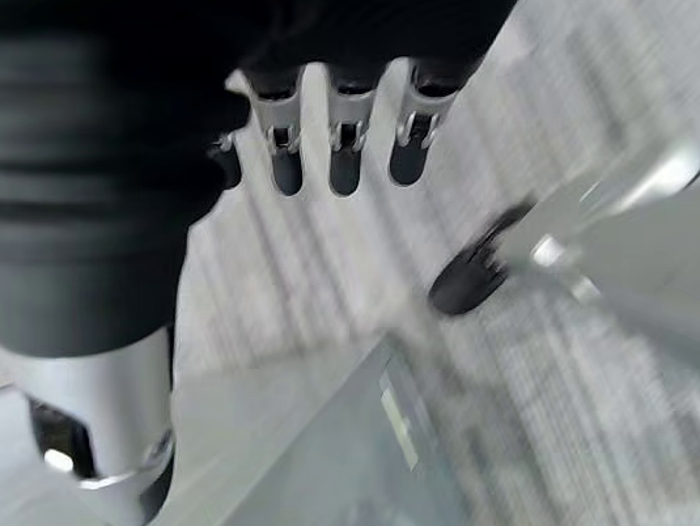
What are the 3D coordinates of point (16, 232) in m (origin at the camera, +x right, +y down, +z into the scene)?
(-0.039, -0.004, 0.044)

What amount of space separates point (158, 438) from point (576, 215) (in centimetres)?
33.4

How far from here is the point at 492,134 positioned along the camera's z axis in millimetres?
564

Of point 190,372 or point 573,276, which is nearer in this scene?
point 573,276

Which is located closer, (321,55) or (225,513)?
(321,55)

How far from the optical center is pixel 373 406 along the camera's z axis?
45.9 centimetres

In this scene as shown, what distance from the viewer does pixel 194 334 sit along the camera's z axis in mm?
712

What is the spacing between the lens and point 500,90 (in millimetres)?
561

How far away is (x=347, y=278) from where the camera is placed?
0.630 meters

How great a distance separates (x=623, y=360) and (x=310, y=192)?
0.469m

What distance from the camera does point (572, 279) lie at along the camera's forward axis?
26.4cm

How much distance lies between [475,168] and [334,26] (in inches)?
20.79

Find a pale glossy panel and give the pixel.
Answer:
[291, 474]

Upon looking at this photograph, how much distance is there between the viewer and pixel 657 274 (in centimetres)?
19.8

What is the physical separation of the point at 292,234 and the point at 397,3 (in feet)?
1.905

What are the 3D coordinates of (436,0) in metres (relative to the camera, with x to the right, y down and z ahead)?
(0.015, -0.046, 0.076)

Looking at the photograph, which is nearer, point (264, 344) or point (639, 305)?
point (639, 305)

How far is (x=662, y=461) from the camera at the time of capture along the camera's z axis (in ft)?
1.810
